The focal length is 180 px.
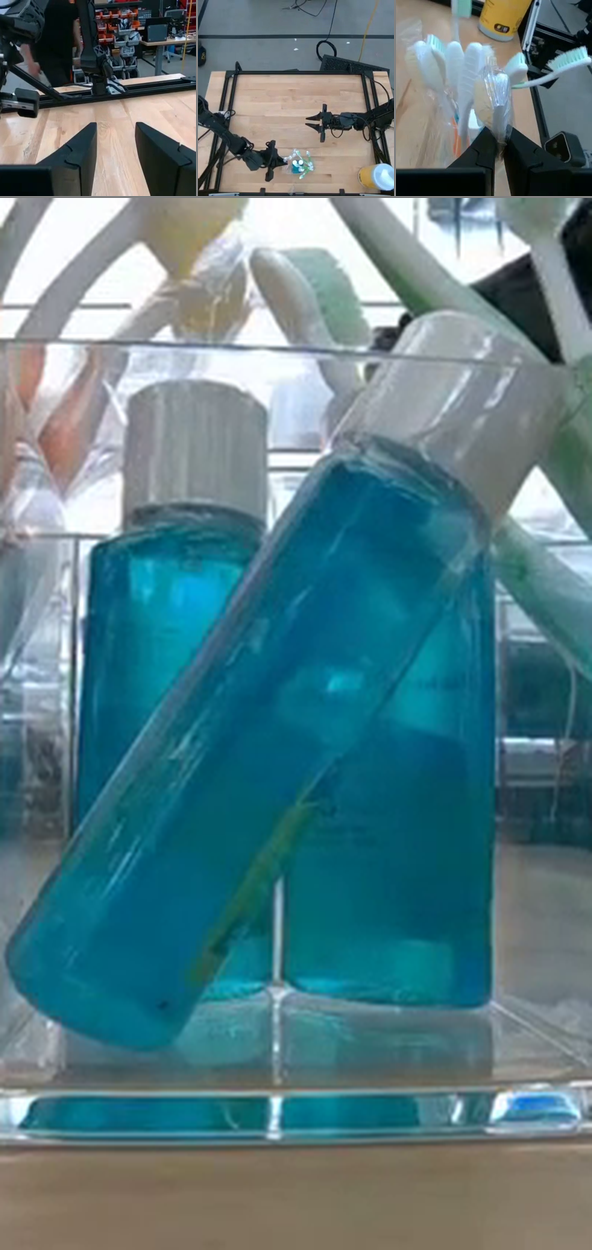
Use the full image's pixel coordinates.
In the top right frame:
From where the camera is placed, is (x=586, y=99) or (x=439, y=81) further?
(x=586, y=99)

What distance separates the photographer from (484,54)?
0.332ft

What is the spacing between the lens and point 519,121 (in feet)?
1.020

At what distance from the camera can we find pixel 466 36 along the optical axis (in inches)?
17.04

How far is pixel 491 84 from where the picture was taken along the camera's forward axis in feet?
0.289

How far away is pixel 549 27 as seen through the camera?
608 mm

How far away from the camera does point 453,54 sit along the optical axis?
107 mm

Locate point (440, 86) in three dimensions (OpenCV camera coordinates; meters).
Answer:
(-0.035, -0.007, 0.112)

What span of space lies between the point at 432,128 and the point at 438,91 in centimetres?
14.7

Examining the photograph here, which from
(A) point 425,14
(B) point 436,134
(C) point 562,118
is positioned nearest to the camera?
(B) point 436,134

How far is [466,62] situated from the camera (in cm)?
10.2

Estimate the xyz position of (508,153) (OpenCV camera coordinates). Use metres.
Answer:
(0.007, 0.027, 0.085)

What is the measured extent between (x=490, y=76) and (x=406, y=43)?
31.5 centimetres

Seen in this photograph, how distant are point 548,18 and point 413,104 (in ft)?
11.802

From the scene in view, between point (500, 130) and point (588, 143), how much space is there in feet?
5.799

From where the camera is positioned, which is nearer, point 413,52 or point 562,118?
point 413,52

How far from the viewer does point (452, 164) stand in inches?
2.36
